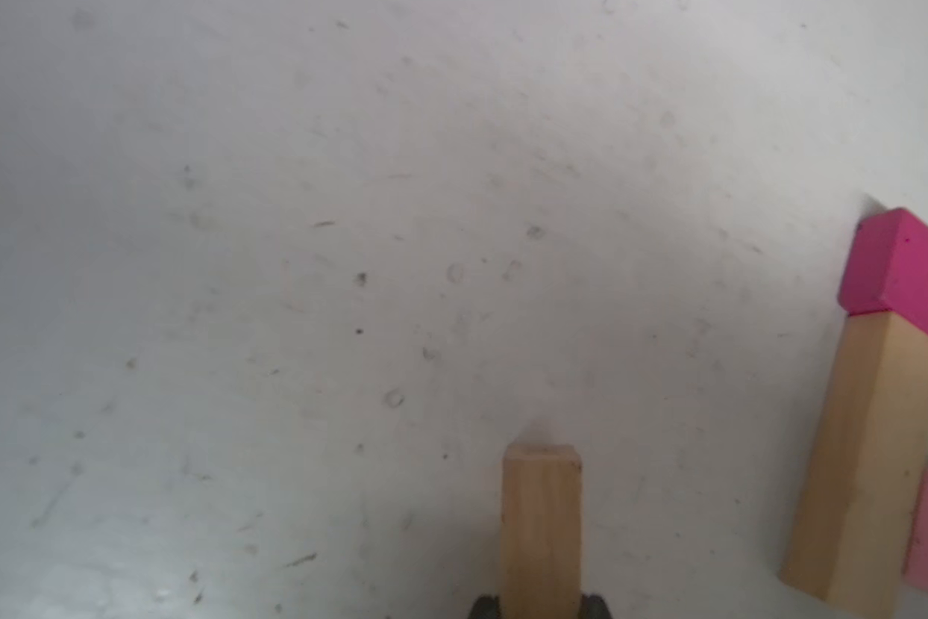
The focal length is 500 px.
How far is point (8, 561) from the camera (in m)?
0.09
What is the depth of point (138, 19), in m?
0.10
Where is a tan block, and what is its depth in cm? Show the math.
Position in the image: (540, 514)
Endpoints: (499, 615), (579, 616)
Apparent span = sqrt((579 - 499)**2 + (616 - 615)**2) = 80 px
Real span ~ 1.4 cm
Depth = focal length * real span / apparent span = 500 * 1.4 / 80 = 8.8 cm
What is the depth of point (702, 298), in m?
0.14
